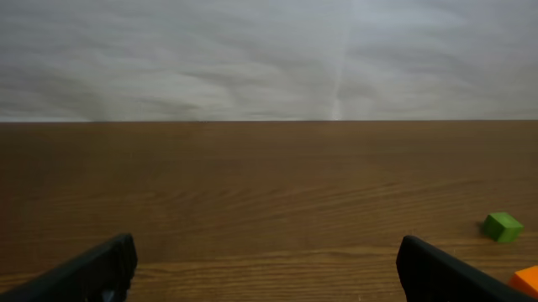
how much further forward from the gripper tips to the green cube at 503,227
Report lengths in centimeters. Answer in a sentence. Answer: In the gripper's forward direction, the gap from the tips to the green cube at 503,227 measures 20.7 cm.
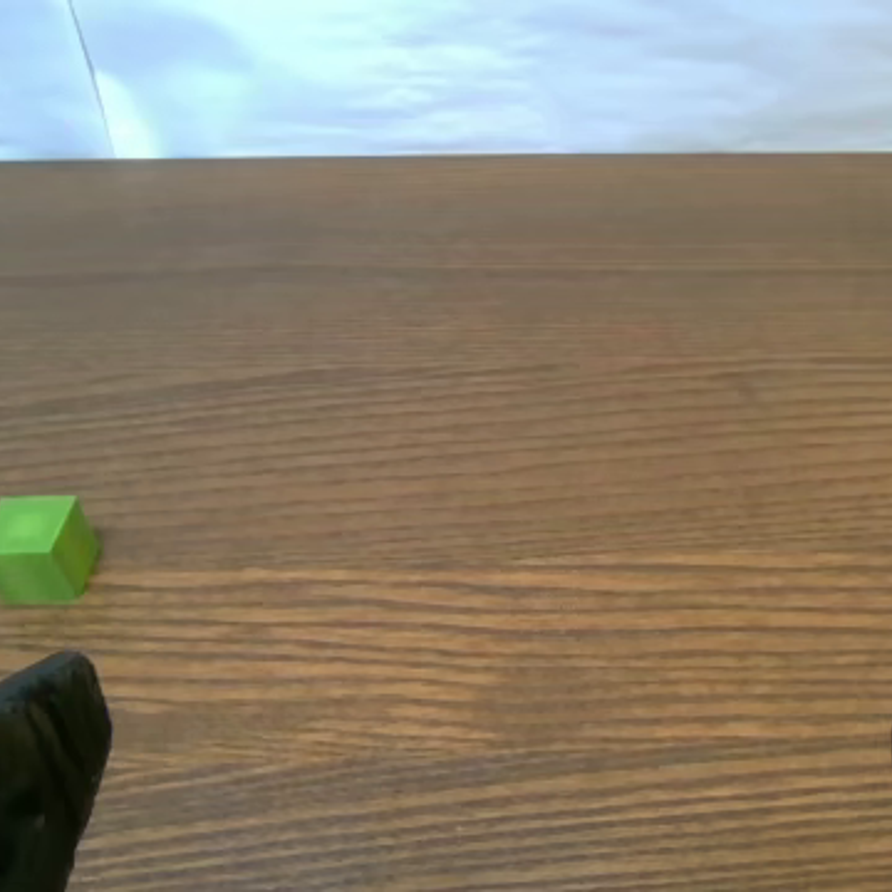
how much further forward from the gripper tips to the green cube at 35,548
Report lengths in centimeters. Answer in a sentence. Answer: In the gripper's forward direction, the gap from the tips to the green cube at 35,548 measures 14.4 cm.
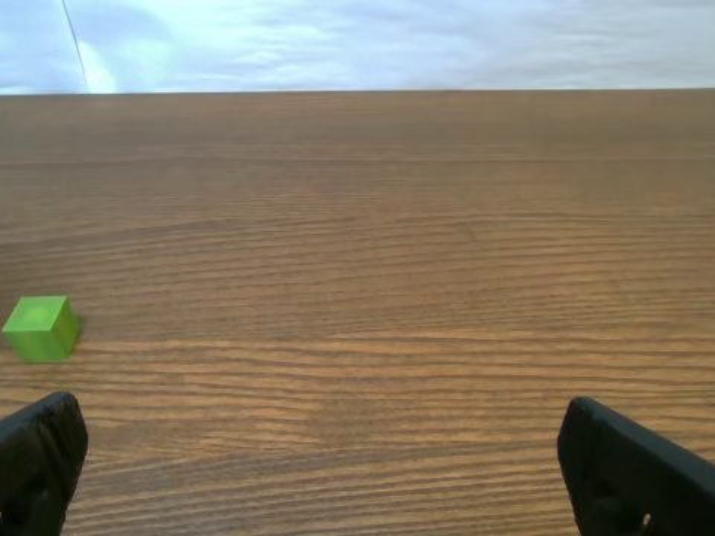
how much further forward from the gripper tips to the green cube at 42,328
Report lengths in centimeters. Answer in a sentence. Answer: In the gripper's forward direction, the gap from the tips to the green cube at 42,328 measures 14.4 cm.
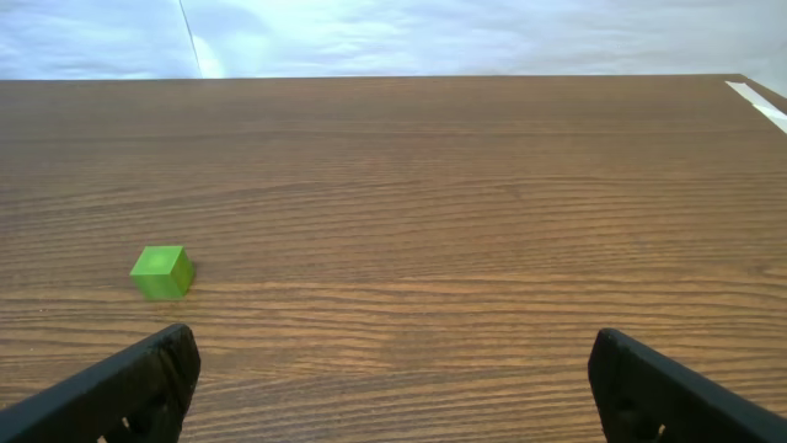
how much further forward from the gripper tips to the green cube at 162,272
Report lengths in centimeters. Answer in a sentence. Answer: In the gripper's forward direction, the gap from the tips to the green cube at 162,272 measures 14.4 cm.
